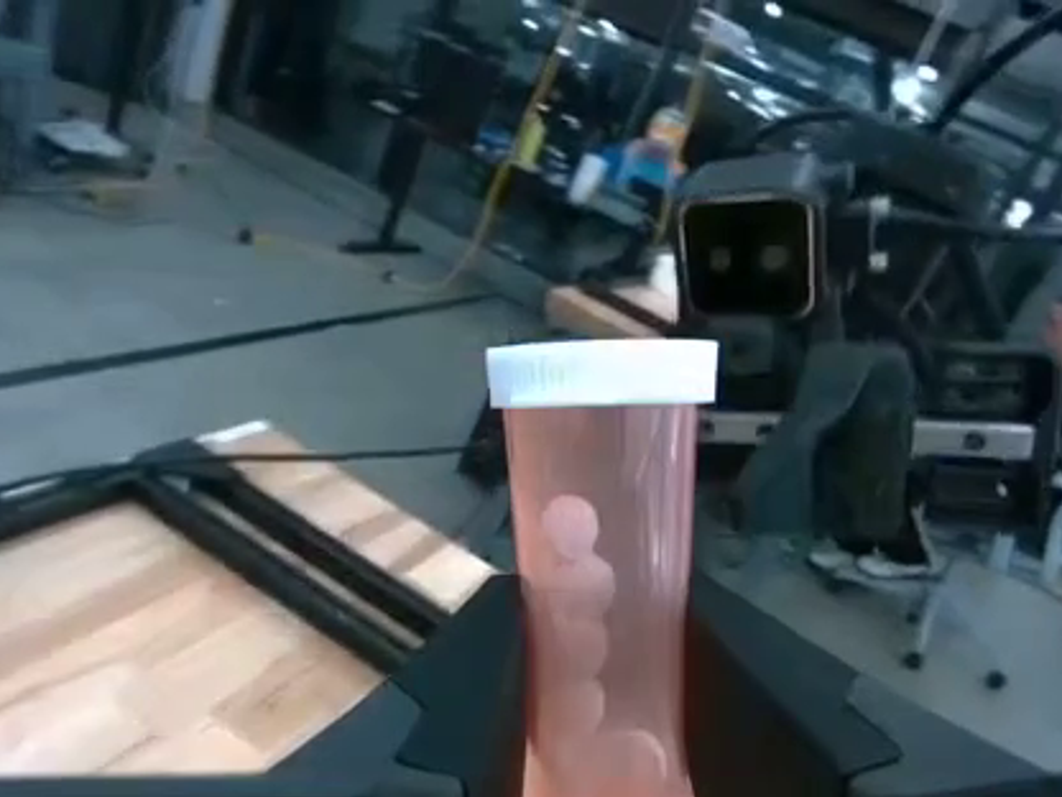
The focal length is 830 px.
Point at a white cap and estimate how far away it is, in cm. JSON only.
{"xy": [621, 371], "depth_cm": 8.9}
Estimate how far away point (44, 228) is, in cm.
318.7
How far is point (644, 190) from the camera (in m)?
3.892
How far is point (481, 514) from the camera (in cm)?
255.8
